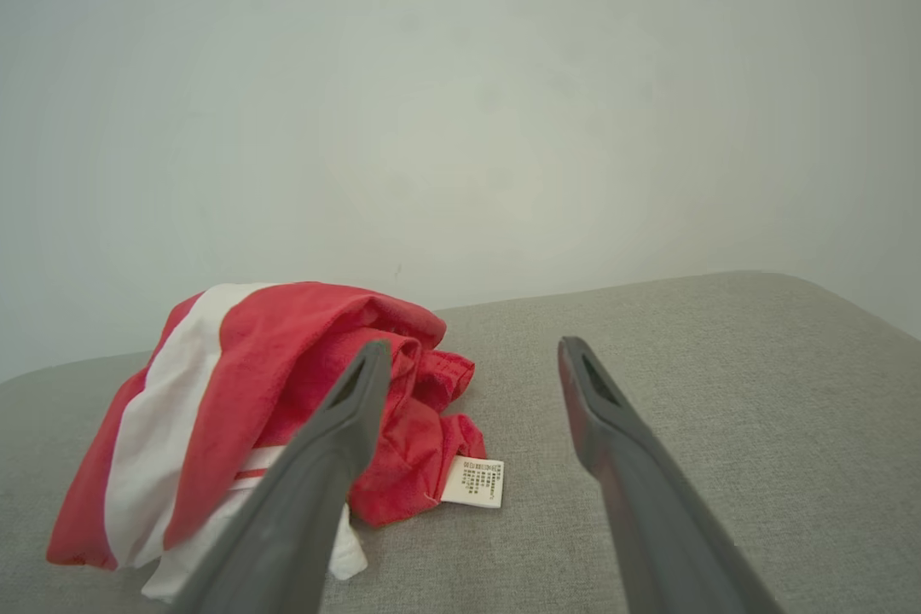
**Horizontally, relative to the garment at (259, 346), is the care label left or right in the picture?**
Right.

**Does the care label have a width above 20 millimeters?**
Yep.

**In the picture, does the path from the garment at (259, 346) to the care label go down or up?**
Down.

